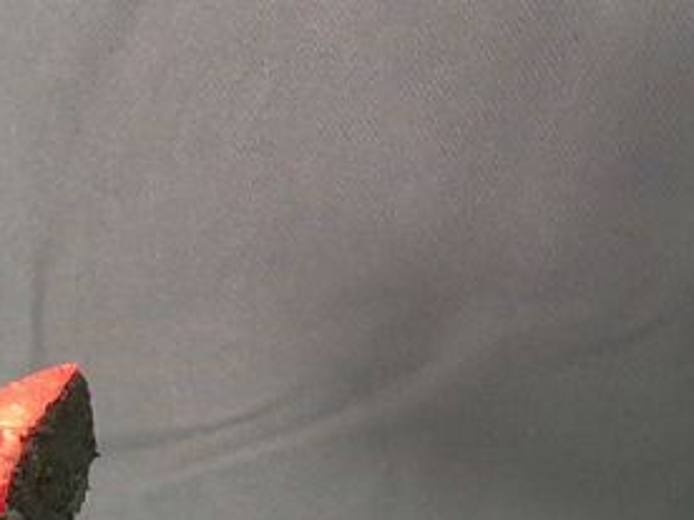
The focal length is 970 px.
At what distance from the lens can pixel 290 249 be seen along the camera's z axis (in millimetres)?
191

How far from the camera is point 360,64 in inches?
6.95

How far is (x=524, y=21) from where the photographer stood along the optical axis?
0.562 ft

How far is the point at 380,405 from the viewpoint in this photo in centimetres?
20.1

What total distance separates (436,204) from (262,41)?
4.5 centimetres

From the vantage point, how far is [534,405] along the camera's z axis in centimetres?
19.8

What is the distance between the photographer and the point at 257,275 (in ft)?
0.633

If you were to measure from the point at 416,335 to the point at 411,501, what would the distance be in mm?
38

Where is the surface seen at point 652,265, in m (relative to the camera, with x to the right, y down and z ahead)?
(0.059, 0.001, 0.185)

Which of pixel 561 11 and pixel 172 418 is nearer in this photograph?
pixel 561 11

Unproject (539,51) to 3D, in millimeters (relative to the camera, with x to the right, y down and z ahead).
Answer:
(35, -38, 173)

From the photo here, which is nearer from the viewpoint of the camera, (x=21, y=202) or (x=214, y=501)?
(x=21, y=202)

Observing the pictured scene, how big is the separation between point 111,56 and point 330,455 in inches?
3.62

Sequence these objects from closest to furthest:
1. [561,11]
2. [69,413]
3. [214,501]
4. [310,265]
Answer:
[69,413] < [561,11] < [310,265] < [214,501]

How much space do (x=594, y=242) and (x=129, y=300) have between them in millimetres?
92

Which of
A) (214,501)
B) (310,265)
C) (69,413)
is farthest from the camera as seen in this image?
(214,501)

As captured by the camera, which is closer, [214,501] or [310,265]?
[310,265]

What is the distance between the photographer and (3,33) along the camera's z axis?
180mm

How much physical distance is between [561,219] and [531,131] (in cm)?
1.8

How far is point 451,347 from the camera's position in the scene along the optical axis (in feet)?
0.639

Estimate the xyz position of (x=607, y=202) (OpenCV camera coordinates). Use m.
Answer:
(0.049, -0.011, 0.181)

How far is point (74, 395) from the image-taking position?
9.3 cm
